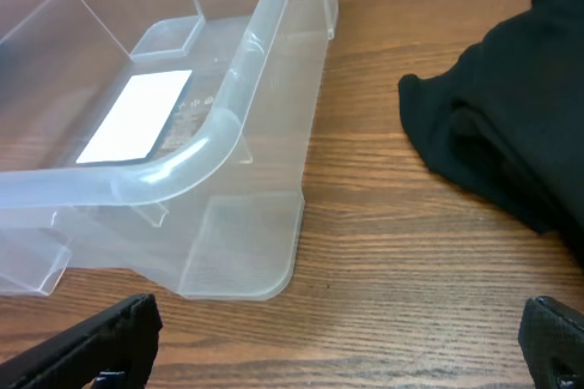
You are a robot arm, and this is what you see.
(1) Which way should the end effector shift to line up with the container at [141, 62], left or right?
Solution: left
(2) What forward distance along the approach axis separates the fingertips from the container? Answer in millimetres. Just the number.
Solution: 375
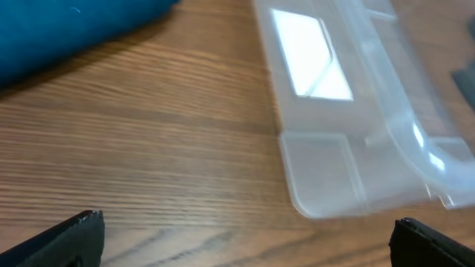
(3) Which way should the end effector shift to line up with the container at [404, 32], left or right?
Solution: right
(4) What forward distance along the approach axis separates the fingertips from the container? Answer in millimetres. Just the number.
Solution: 377
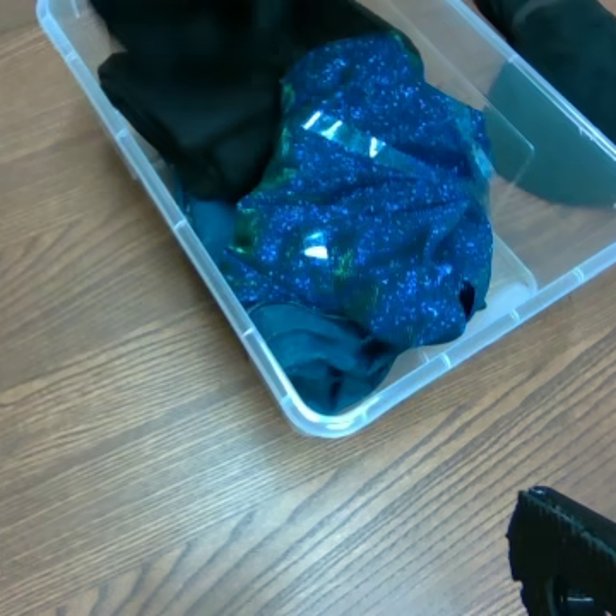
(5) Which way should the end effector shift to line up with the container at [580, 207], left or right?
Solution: right
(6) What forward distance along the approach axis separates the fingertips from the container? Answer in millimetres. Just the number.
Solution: 310
